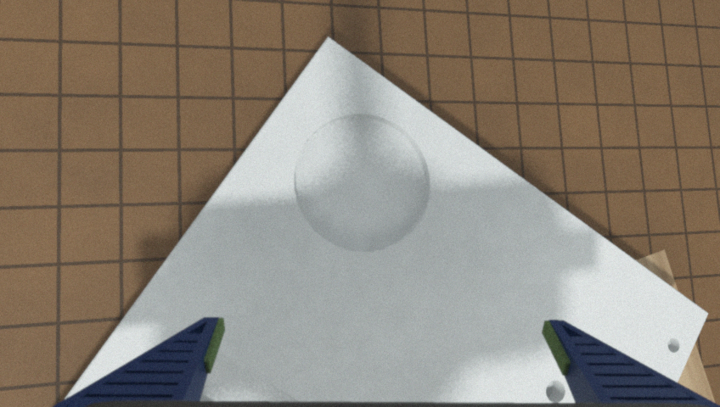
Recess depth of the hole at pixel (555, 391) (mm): 8
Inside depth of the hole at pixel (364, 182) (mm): 4
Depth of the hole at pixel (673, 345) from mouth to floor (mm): 4
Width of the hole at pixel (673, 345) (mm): 6
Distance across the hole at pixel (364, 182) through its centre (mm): 49
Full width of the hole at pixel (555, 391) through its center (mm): 8
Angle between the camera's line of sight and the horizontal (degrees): 76
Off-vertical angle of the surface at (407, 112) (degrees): 90
